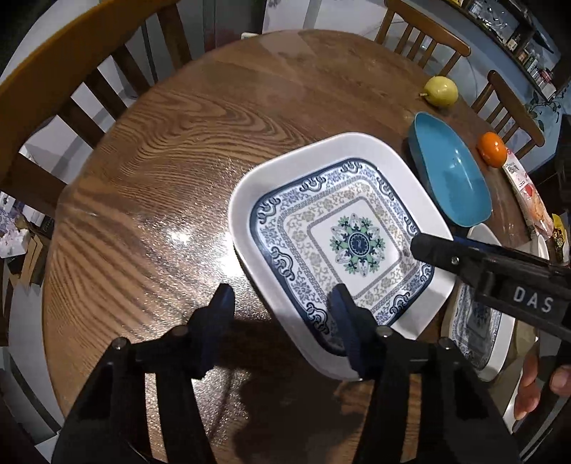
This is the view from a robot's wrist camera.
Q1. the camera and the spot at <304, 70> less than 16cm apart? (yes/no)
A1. no

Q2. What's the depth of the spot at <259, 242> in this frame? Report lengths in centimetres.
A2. approx. 13.1cm

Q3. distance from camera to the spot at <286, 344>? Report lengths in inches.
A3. approx. 5.0in

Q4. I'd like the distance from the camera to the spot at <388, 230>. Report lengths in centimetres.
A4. approx. 14.9cm

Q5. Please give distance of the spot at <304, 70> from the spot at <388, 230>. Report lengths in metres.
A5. approx. 0.221m

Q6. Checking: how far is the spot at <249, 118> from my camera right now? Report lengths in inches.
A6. approx. 7.0in

